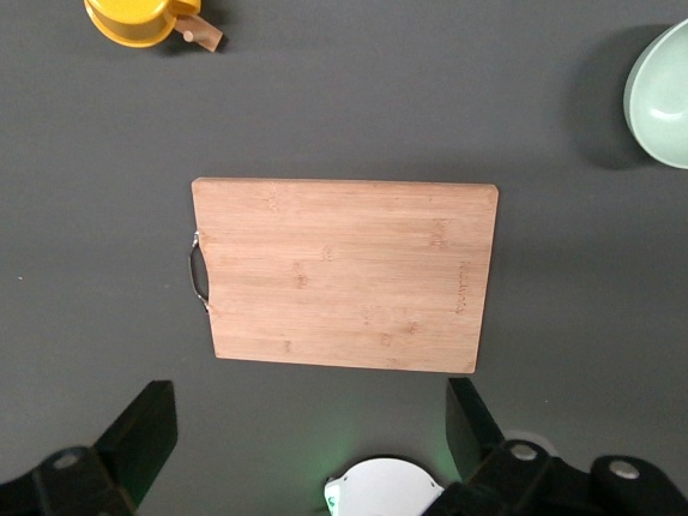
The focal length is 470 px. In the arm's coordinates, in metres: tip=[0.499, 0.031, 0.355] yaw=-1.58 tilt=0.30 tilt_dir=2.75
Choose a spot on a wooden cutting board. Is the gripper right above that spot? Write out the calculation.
Wooden cutting board: pixel (363, 275)
Where the gripper would land: (369, 171)
Gap right in the image ≈ -0.006 m
Gap up in the image ≈ -0.119 m
Image right, in the arm's axes = (cos(yaw), sin(yaw)) = (cos(-1.58), sin(-1.58)) = (-0.009, -1.000)
Image up, in the arm's axes = (-sin(yaw), cos(yaw)) = (1.000, -0.009)
Move = gap right × image right + gap up × image up = -0.006 × (-0.009, -1.000) + (-0.119) × (1.000, -0.009) = (-0.119, 0.007) m
Goal = tip + move = (0.499, 0.031) + (-0.119, 0.007) = (0.380, 0.038) m
Distance to move = √((-0.119)² + 0.007²) = 0.119 m
Lined up (within 0.02 m)? 0.119 ≥ 0.02, so no
